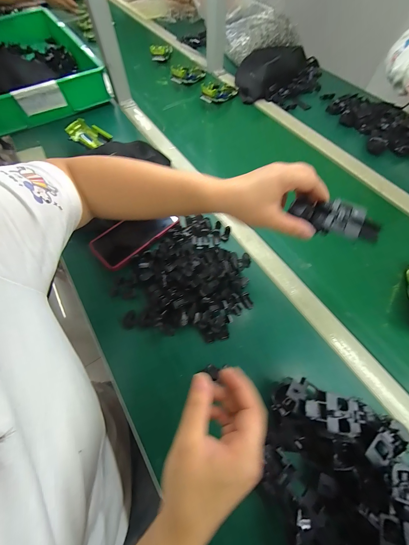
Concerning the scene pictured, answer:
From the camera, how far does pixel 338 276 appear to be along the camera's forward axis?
387 mm

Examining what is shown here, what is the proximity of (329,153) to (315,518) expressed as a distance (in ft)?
2.16

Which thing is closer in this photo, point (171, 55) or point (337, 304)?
point (337, 304)

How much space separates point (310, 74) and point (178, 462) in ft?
3.15

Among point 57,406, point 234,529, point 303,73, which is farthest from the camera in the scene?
point 303,73

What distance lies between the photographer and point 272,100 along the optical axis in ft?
2.08

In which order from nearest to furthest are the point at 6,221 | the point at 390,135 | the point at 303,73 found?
1. the point at 6,221
2. the point at 390,135
3. the point at 303,73

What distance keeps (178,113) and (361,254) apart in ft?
2.05

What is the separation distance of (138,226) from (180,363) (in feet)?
0.91

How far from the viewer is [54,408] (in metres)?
0.22

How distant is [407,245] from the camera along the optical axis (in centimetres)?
41.6

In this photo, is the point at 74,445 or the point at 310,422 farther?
the point at 310,422

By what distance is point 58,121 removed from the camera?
60.3 centimetres

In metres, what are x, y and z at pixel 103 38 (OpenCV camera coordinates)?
(-0.228, -0.525, 0.485)

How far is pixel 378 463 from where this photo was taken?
232mm

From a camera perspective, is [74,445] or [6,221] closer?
[6,221]

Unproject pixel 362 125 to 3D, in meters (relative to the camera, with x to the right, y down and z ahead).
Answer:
(0.412, -0.382, 0.560)

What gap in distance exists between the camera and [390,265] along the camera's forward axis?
15.87 inches

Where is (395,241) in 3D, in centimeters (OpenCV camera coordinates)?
(37.3, -6.0, 42.1)

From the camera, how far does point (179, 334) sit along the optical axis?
0.34 m

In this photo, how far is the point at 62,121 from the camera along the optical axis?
60.7 cm

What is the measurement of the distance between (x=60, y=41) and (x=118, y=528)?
4.232ft

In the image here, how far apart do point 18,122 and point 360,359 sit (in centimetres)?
89.7
